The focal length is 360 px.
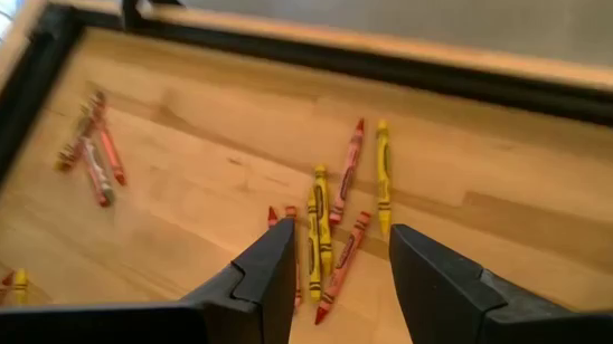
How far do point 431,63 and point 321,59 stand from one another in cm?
10.0

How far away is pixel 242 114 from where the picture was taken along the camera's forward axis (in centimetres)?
36.6

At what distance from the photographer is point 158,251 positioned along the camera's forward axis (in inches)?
13.93

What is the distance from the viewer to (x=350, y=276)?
28.2 centimetres

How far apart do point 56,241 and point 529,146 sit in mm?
474

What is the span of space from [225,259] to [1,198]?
0.34 meters

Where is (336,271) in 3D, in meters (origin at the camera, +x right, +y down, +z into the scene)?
(0.023, 0.078, 0.282)

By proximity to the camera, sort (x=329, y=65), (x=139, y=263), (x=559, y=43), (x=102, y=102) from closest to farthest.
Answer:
(x=329, y=65), (x=139, y=263), (x=102, y=102), (x=559, y=43)

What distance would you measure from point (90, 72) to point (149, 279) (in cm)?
29.3

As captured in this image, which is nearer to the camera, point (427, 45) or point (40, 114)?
point (427, 45)

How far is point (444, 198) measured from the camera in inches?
10.74

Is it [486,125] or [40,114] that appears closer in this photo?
[486,125]

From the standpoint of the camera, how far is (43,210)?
430 millimetres

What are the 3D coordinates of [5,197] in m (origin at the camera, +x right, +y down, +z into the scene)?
(-0.377, 0.032, 0.462)

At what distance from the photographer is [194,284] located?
0.33 meters

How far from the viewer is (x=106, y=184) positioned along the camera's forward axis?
0.40m

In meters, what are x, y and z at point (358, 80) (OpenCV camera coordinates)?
(0.047, -0.082, 0.329)

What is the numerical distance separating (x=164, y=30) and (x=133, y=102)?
0.09 m

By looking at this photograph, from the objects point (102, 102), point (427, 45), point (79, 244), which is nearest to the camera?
point (427, 45)

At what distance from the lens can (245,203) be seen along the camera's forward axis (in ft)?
1.10

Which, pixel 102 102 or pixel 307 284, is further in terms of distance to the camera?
pixel 102 102

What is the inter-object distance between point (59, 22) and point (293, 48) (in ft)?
1.15

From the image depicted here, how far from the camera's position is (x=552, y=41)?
1.10 m
